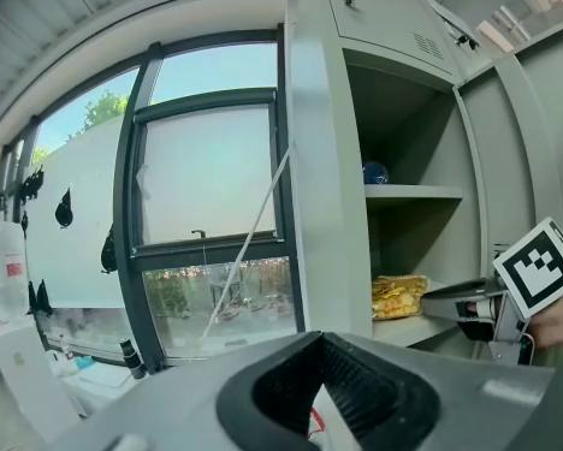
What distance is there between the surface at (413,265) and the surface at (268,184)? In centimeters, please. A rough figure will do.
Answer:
74 centimeters
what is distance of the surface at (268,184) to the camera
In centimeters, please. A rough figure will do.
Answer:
93 centimeters
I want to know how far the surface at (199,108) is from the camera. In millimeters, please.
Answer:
934 millimeters
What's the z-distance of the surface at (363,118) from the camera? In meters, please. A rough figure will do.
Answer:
0.40 meters
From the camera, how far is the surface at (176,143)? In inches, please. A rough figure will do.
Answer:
37 inches
